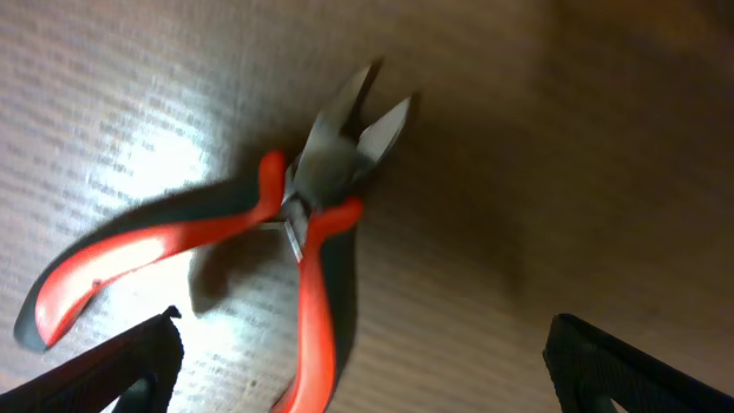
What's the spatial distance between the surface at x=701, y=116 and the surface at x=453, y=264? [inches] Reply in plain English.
The Euclidean distance from the surface at x=701, y=116 to the surface at x=453, y=264 measures 2.6 in.
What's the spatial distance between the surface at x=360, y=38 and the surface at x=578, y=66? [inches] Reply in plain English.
The Euclidean distance from the surface at x=360, y=38 to the surface at x=578, y=66 measures 1.9 in.
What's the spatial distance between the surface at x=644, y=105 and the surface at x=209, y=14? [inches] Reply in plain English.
The Euclidean distance from the surface at x=644, y=105 to the surface at x=209, y=14 measures 3.9 in.
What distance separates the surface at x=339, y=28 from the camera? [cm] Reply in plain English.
From where the picture was taken, the surface at x=339, y=28 is about 8.1 cm away.
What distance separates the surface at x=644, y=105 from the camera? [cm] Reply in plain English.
From where the picture was taken, the surface at x=644, y=105 is about 8.8 cm away.
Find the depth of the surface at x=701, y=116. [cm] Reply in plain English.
From the lens, the surface at x=701, y=116 is about 8.9 cm away.
